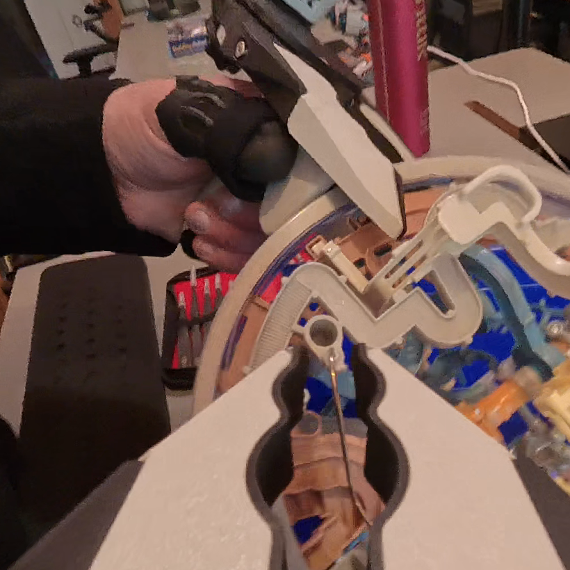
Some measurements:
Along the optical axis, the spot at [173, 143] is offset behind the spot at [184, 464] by one hundred eighty-nine millimetres.
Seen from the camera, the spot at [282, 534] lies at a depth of one hundred sixty-nine millimetres.
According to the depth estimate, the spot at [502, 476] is eighty-three millimetres from the camera.
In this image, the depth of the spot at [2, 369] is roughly four hundred ninety-nine millimetres.
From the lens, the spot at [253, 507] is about eighty millimetres away.
